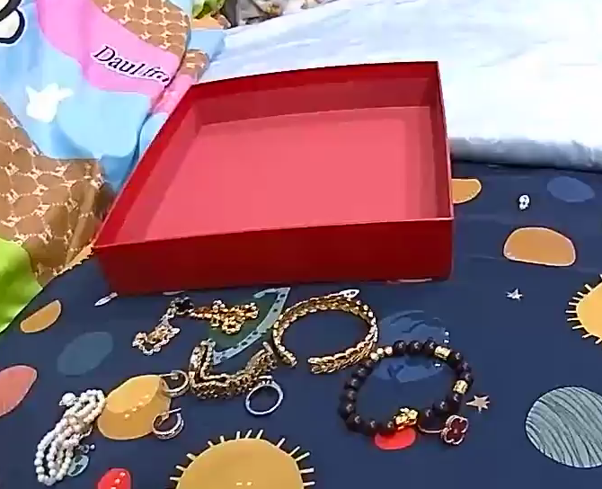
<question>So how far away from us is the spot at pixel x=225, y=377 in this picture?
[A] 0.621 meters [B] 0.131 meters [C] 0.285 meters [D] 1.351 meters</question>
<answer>[C]</answer>
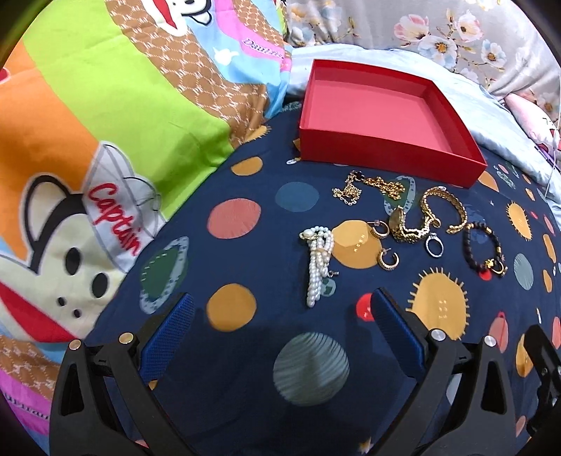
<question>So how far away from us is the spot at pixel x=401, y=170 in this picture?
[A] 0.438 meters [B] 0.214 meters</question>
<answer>[B]</answer>
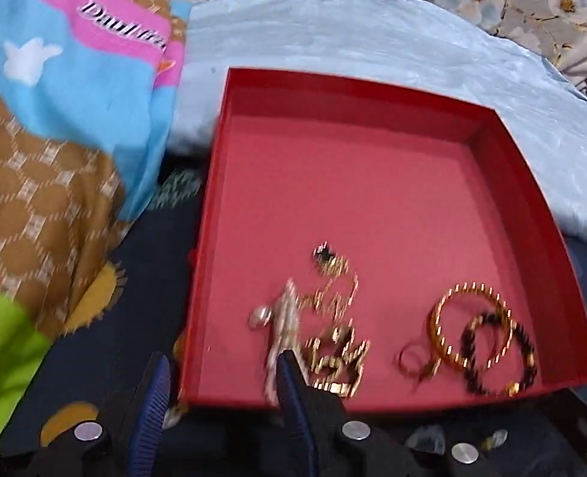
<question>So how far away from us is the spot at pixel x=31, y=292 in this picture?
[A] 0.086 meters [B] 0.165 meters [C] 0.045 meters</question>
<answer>[B]</answer>
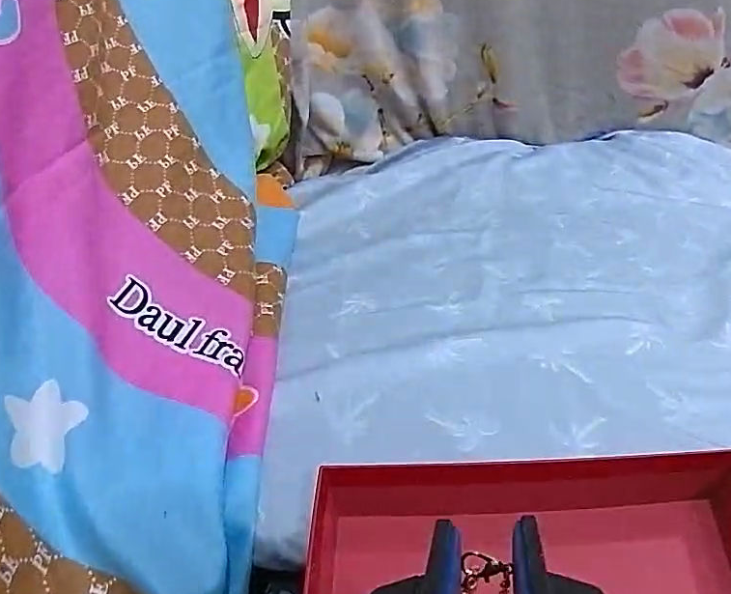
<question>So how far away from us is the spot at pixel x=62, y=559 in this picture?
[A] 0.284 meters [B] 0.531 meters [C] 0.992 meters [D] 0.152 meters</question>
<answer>[A]</answer>
